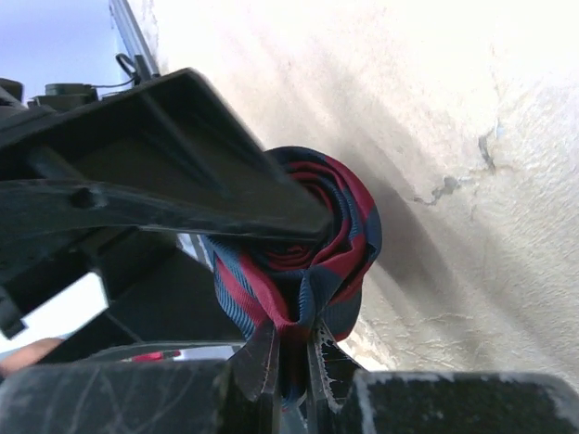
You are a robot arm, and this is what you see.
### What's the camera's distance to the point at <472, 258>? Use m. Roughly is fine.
About 0.15 m from the camera.

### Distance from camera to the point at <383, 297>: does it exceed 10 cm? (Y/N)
Y

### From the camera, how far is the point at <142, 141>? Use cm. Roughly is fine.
It's roughly 15 cm from the lens.

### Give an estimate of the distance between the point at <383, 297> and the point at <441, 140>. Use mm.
Around 87 mm.

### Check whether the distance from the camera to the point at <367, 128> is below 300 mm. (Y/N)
Y

